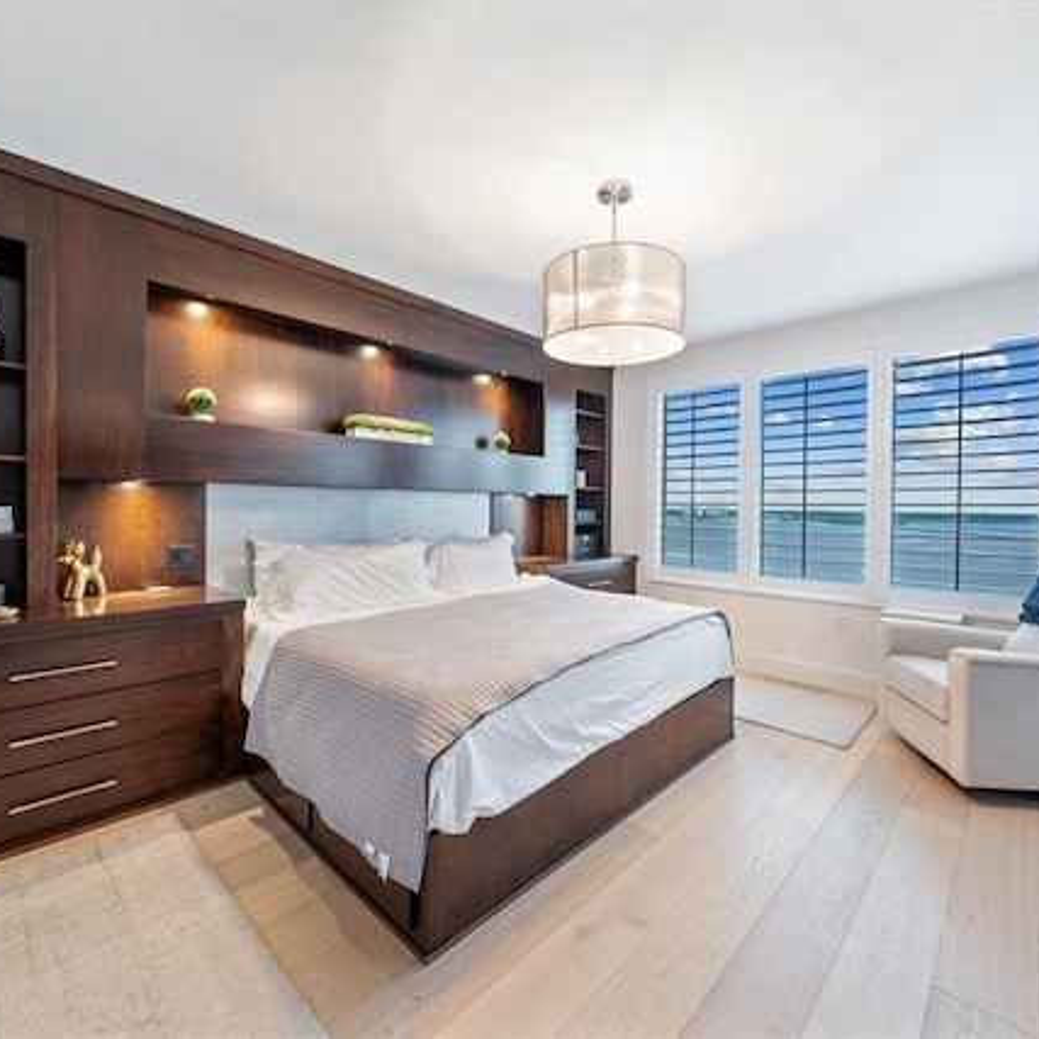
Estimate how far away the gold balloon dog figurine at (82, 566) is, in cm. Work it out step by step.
Edges: (79, 539), (79, 601)
Actual span ≈ 27.6 cm
Apparent span = 601 - 539 = 62 px
Focal length ≈ 570 px
Distance from the camera = focal length · actual span / apparent span = 570 · 27.6 / 62 = 253.7 cm
